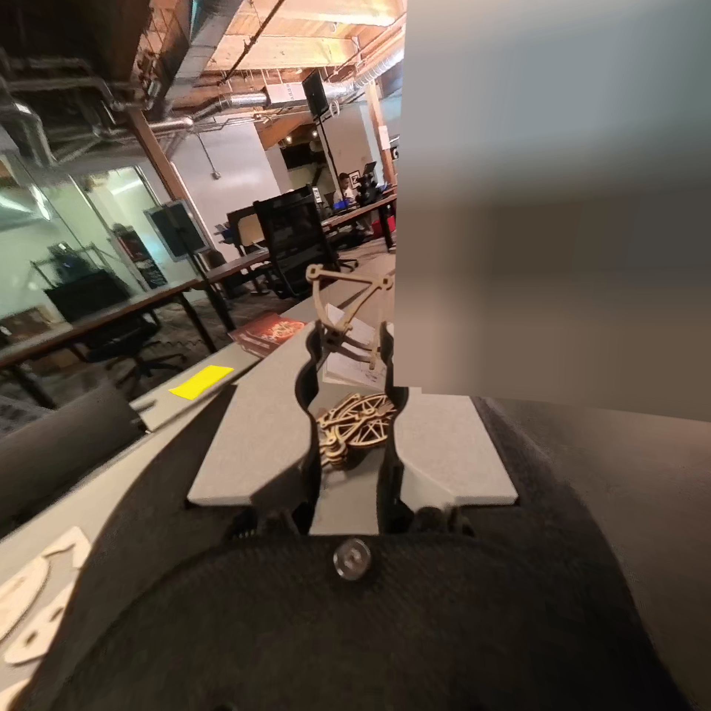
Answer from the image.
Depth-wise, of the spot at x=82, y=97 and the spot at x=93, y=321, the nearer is the spot at x=93, y=321.
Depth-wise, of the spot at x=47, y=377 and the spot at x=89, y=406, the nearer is the spot at x=89, y=406.
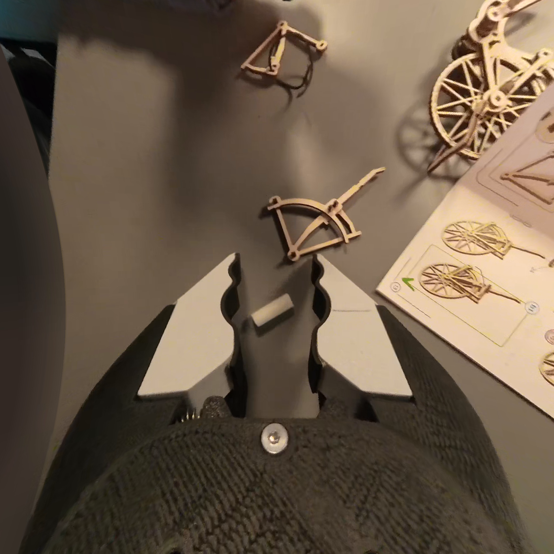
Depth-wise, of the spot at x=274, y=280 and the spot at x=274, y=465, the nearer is the spot at x=274, y=465.
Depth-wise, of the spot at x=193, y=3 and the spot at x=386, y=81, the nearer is the spot at x=386, y=81.
